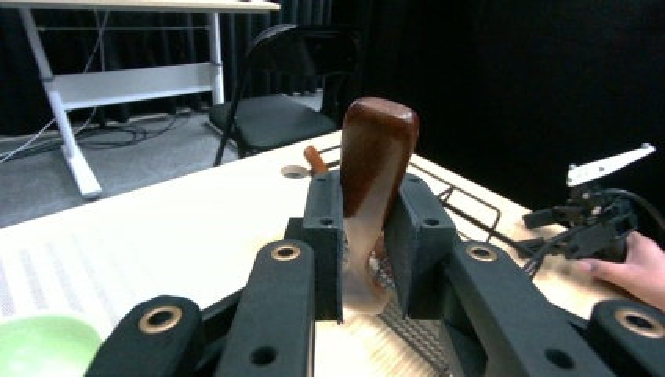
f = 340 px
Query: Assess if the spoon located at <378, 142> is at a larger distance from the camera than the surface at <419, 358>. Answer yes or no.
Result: no
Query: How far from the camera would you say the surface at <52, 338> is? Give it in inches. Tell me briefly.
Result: The surface at <52, 338> has a depth from the camera of 9.8 in.
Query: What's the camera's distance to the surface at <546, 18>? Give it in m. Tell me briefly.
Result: The surface at <546, 18> sits 1.021 m from the camera.
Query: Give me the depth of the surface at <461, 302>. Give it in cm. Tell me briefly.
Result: From the lens, the surface at <461, 302> is about 6.6 cm away.
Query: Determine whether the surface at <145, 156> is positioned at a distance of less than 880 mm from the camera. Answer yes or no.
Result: no
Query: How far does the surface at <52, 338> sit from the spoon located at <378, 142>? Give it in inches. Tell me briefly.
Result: The Euclidean distance from the spoon located at <378, 142> to the surface at <52, 338> measures 11.8 in.
